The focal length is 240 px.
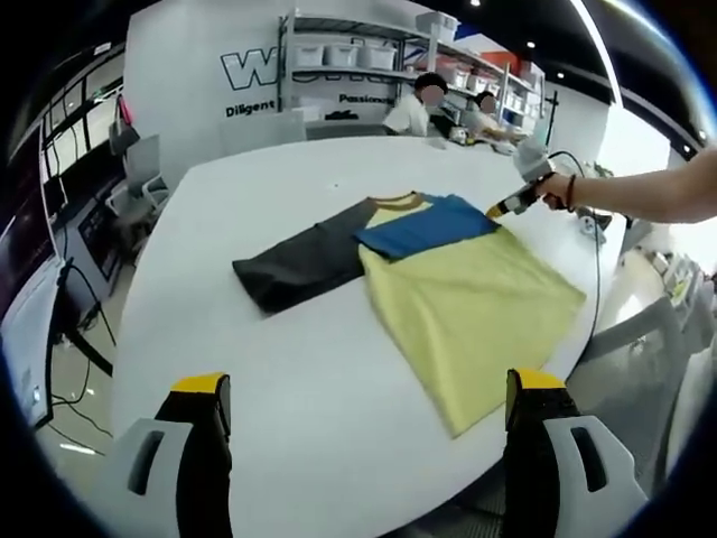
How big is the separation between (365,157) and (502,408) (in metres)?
0.795

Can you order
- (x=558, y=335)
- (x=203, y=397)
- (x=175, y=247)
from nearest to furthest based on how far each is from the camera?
(x=203, y=397)
(x=558, y=335)
(x=175, y=247)

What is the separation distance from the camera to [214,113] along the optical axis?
1677 millimetres

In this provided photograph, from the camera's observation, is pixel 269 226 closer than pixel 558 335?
No

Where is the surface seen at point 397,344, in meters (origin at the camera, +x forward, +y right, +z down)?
(0.246, 0.035, 0.082)

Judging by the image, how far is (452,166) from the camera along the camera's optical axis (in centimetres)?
77.1

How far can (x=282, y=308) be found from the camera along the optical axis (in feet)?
0.900

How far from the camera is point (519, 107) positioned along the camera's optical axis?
2681 millimetres

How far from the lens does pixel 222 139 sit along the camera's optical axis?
2.862ft

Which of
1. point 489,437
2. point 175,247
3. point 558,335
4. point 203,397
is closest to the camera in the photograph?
point 203,397

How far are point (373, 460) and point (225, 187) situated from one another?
687 millimetres

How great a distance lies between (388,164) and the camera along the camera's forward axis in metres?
0.719

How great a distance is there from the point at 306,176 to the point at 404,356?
1.780 feet

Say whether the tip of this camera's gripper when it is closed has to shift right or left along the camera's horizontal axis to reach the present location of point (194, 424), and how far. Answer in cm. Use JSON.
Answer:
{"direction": "left", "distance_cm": 5.5}

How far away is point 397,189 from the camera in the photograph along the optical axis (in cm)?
55.2

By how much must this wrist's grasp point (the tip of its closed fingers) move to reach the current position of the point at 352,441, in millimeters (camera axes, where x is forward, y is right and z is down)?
(44, -8, 100)

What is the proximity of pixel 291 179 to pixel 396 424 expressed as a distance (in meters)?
0.594

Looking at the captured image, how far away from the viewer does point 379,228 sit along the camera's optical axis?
0.406 meters

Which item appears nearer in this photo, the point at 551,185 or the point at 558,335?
the point at 558,335

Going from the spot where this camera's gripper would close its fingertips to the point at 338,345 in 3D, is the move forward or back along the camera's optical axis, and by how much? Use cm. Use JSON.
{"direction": "forward", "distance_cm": 11.8}

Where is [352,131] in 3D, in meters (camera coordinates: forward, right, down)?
(1.974, -0.113, -1.289)

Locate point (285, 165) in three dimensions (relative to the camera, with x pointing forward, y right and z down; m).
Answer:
(0.688, -0.256, -0.334)

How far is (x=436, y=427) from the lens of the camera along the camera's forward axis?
0.177m

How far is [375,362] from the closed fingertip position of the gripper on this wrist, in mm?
116

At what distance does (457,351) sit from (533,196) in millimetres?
323

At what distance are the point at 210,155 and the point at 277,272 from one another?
8.279 ft

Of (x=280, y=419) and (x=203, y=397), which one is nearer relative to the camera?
(x=203, y=397)
